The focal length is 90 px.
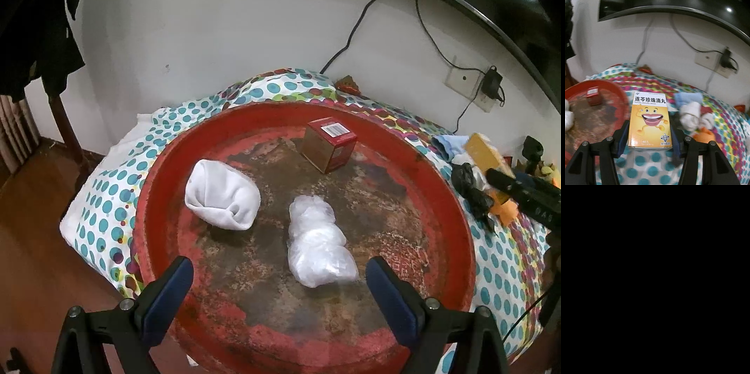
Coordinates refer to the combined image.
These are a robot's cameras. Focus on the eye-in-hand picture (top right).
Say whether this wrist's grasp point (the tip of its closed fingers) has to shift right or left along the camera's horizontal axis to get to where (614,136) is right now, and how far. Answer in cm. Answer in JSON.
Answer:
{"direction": "left", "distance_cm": 3.2}

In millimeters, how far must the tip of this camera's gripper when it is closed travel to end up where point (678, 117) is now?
104

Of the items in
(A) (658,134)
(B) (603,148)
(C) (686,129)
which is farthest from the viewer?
(C) (686,129)

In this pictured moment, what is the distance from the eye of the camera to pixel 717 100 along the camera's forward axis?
350mm

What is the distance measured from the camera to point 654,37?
347mm

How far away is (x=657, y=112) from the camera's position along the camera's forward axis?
0.119m

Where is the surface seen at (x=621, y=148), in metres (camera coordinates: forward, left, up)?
(0.065, 0.033, -0.053)

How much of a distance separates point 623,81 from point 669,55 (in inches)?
9.25

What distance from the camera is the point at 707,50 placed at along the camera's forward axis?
0.285 m

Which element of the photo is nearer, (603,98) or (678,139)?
(678,139)

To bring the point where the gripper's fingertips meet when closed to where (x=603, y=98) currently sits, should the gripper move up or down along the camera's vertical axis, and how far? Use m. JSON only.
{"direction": "up", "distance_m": 0.027}

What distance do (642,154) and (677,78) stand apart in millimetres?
358

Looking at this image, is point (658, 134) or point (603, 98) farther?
point (603, 98)

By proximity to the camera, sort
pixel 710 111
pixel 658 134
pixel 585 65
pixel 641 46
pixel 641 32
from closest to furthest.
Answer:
pixel 658 134 < pixel 710 111 < pixel 641 32 < pixel 641 46 < pixel 585 65

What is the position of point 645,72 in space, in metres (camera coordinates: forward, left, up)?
(0.443, 0.061, 0.102)

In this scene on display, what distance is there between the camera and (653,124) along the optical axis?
4.15 inches

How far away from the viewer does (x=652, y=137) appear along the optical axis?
3.69 inches

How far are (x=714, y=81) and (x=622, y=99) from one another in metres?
0.387

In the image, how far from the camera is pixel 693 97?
274 mm

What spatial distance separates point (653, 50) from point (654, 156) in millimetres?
414

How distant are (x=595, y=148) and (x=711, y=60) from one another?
418 millimetres

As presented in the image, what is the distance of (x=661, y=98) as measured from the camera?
0.448 ft

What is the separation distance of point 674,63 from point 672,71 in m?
0.042

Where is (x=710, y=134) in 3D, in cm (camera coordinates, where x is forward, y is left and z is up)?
(15.6, -12.5, -9.3)

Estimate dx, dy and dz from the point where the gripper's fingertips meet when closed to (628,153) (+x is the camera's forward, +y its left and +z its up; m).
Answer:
(0.022, 0.047, -0.088)

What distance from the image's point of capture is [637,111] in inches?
4.54

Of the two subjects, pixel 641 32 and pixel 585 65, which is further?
pixel 585 65
